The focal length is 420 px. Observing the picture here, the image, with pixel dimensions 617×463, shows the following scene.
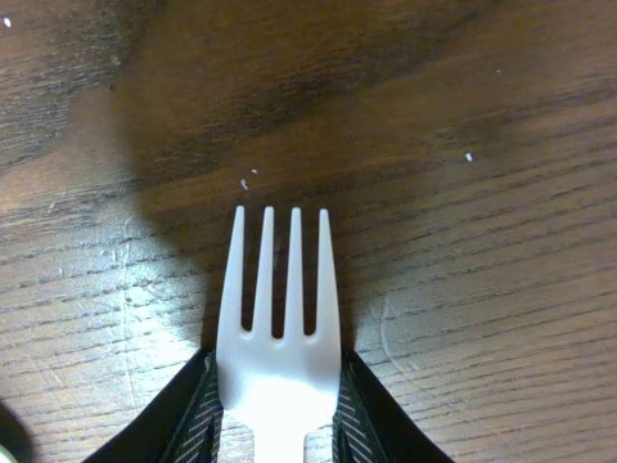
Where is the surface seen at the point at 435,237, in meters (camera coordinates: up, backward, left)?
(-0.001, -0.083, -0.024)

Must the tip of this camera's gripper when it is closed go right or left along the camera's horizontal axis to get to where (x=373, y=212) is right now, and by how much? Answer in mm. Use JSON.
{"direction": "right", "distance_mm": 21}

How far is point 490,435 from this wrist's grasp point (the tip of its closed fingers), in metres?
0.059

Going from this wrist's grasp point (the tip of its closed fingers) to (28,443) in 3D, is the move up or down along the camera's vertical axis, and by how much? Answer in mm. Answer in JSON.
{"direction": "down", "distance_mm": 22}

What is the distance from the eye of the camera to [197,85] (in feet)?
0.221

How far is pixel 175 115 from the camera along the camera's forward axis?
0.227 ft

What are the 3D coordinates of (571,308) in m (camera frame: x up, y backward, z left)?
(-0.016, -0.093, -0.056)

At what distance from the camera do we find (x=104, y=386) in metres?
0.096

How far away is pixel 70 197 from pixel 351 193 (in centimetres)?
5.2

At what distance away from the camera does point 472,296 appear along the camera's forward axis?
90 millimetres

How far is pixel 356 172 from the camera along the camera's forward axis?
76 millimetres

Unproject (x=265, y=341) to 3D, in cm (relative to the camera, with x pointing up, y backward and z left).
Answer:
(-2.3, -8.5, 0.9)

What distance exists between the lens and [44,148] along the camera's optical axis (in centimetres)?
7.0

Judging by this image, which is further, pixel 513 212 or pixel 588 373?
pixel 588 373

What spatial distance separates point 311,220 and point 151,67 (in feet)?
0.126

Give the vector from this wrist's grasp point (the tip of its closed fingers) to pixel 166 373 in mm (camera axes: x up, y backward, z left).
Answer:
(1, -1, 25)

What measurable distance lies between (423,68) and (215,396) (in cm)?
7.3

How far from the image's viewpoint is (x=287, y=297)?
3.31 inches

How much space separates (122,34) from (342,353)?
0.073 meters

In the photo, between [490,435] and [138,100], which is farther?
[490,435]

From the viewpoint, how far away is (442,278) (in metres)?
0.088

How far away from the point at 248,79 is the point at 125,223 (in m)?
0.036

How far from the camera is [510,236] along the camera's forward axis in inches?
3.32

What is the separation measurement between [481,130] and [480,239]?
2.2 cm
